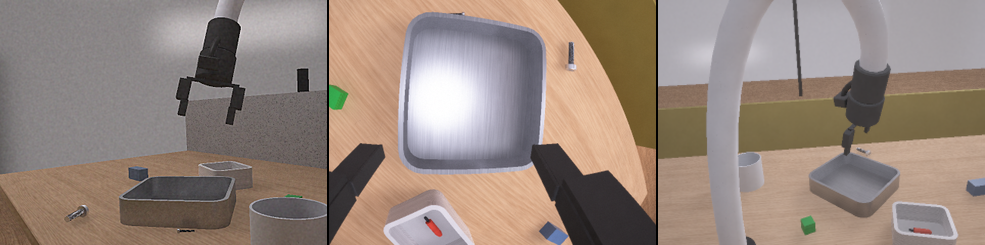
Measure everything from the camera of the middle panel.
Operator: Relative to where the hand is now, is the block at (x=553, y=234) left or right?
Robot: Looks like right.
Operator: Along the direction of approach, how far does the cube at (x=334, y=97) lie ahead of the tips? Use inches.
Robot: Around 4.7 in forward.
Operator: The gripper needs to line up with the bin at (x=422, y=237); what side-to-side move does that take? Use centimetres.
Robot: Roughly 8.0 cm left for the bin at (x=422, y=237).
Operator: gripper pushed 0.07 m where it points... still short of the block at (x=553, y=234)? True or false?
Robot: true
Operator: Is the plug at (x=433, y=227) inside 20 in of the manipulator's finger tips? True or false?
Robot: true
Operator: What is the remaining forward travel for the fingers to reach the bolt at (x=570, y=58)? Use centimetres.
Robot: Around 23.5 cm to go.
